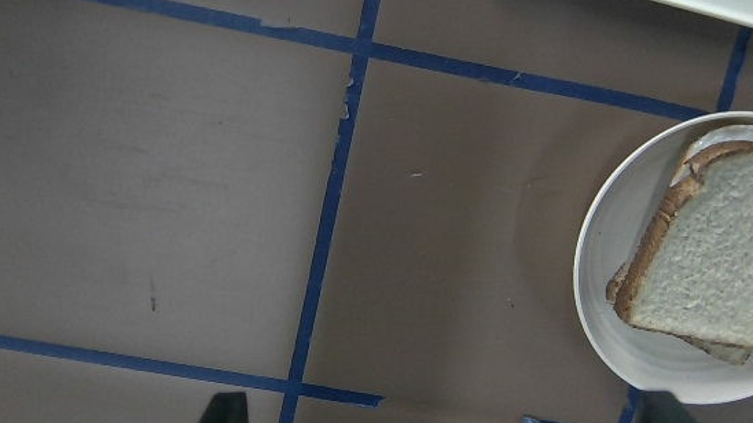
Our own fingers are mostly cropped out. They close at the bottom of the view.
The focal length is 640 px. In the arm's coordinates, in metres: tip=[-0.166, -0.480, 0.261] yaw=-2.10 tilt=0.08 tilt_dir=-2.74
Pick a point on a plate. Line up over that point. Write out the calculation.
Plate: at (653, 361)
Spot straight below the gripper: (383, 204)
Offset right in the picture ≈ 0.184 m
Offset up in the picture ≈ -0.116 m
Picture right, in the arm's axes = (cos(yaw), sin(yaw)) = (cos(-2.10), sin(-2.10)) = (-0.505, -0.863)
Picture up, in the arm's axes = (-sin(yaw), cos(yaw)) = (0.863, -0.505)
Move = offset right · picture right + offset up · picture up = 0.184 · (-0.505, -0.863) + (-0.116) · (0.863, -0.505) = (-0.193, -0.100) m
Goal = tip + move = (-0.166, -0.480) + (-0.193, -0.100) = (-0.359, -0.580) m
Length of the move = √((-0.193)² + (-0.100)²) = 0.217 m
Lined up before the move (within 0.02 m)? 0.217 ≥ 0.02, so no
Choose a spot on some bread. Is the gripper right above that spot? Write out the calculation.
Bread: at (730, 249)
Spot straight below the gripper: (383, 204)
Offset right in the picture ≈ 0.212 m
Offset up in the picture ≈ -0.028 m
Picture right, in the arm's axes = (cos(yaw), sin(yaw)) = (cos(-2.10), sin(-2.10)) = (-0.505, -0.863)
Picture up, in the arm's axes = (-sin(yaw), cos(yaw)) = (0.863, -0.505)
Move = offset right · picture right + offset up · picture up = 0.212 · (-0.505, -0.863) + (-0.028) · (0.863, -0.505) = (-0.131, -0.169) m
Goal = tip + move = (-0.166, -0.480) + (-0.131, -0.169) = (-0.297, -0.649) m
Length of the move = √((-0.131)² + (-0.169)²) = 0.214 m
Lined up (within 0.02 m)? 0.214 ≥ 0.02, so no
